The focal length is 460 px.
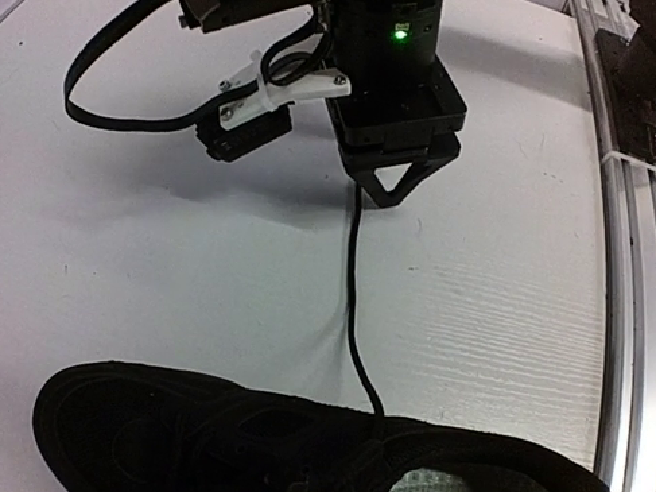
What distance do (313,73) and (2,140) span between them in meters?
0.314

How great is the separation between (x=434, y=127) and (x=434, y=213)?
0.097 m

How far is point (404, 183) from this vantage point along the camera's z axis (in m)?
0.273

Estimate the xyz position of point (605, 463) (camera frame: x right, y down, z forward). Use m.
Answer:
(0.175, 0.134, 0.229)

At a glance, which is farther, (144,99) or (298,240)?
(144,99)

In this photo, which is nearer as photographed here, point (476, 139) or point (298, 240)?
point (298, 240)

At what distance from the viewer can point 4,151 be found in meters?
0.334

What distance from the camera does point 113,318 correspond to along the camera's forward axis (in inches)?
10.55

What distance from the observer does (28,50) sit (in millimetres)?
407

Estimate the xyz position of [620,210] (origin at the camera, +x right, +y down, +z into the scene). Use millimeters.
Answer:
(235, -30, 318)

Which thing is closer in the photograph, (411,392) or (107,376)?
(107,376)

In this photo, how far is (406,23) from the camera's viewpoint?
19.4cm

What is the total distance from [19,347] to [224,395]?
17.4 cm

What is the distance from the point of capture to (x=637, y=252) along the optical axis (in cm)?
29.8

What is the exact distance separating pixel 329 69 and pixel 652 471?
0.313m

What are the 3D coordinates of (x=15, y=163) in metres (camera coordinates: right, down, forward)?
(-0.267, -0.073, 0.327)

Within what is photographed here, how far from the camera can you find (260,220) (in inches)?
12.10

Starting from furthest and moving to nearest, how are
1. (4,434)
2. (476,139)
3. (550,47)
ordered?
(550,47)
(476,139)
(4,434)

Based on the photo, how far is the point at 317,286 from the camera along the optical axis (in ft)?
0.937

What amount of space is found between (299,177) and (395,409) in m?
0.172

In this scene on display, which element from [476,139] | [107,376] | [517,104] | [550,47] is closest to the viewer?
[107,376]

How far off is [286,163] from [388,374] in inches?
6.56

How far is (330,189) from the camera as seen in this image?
0.322 metres
